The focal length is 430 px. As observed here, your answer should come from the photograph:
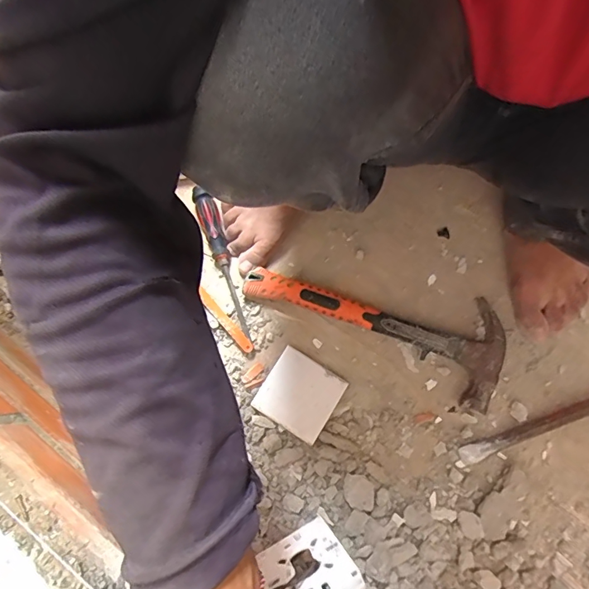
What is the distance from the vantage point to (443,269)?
1.824ft

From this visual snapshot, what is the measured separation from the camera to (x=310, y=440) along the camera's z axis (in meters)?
0.493

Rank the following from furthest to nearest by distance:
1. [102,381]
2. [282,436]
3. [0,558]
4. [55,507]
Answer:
[282,436]
[55,507]
[0,558]
[102,381]

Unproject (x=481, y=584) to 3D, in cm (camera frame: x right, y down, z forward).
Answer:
(20.2, 31.5, 47.7)

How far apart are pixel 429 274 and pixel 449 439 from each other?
199mm

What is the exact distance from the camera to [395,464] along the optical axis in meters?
0.503

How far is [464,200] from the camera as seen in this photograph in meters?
0.570

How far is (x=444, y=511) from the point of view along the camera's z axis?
492 mm

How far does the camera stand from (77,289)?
180 mm

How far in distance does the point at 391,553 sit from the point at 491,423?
0.185m

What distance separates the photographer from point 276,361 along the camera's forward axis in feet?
1.709

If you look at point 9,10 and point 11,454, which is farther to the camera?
point 11,454

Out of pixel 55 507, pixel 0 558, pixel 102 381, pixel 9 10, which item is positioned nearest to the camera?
pixel 9 10

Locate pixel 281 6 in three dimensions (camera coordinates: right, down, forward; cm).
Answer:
(-0.5, -9.5, 14.3)

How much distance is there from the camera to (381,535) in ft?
1.565

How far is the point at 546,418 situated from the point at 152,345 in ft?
1.602

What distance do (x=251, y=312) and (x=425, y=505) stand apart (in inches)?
11.70

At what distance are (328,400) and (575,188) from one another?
312mm

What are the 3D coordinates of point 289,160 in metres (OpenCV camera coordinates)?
(-0.002, -0.053, 0.173)

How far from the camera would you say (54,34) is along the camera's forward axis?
139 mm

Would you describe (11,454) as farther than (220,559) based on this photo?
Yes

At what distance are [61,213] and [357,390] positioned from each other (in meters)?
0.414

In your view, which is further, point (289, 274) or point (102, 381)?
point (289, 274)
